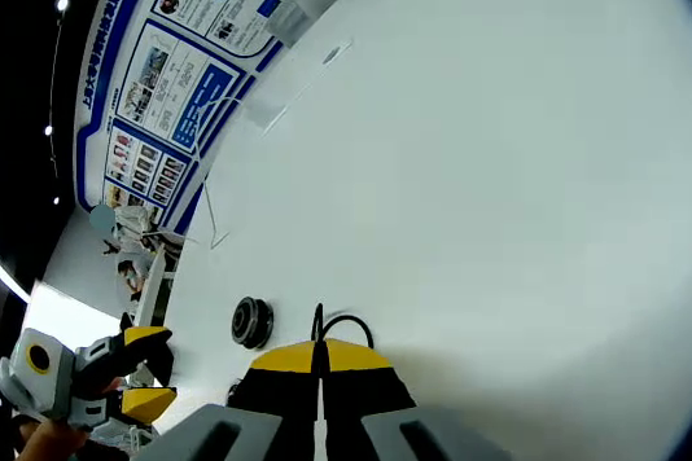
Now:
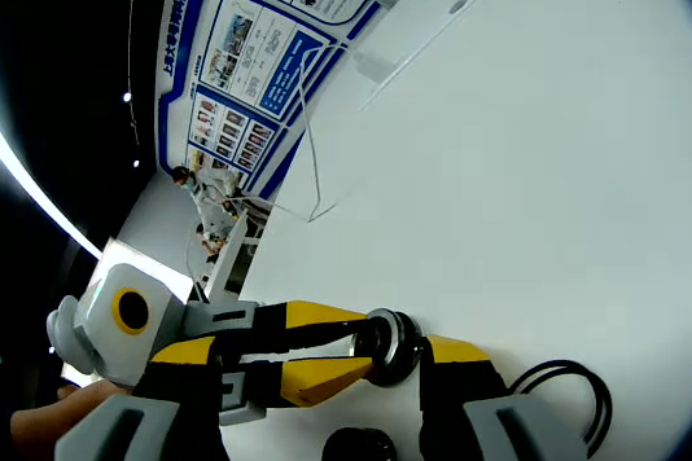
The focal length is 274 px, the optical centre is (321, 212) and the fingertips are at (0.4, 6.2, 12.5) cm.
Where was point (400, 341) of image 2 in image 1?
[253, 319]
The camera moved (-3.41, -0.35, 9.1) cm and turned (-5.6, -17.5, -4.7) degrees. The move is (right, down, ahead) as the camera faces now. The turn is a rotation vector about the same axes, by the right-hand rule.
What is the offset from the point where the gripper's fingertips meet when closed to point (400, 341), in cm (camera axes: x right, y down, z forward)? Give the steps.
Match in image 1: (253, 319)
Lens distortion: too large to triangulate
Estimated depth ≈ 12.1 cm
Right of the camera ≈ 3.9 cm
Down from the camera ≈ 6.4 cm
Offset = (right, down, depth) - fingertips = (3.9, 6.4, 12.1) - (0.4, 6.2, 12.5) = (3.5, 0.2, -0.4) cm
Is that point where the fingertips would close? maybe
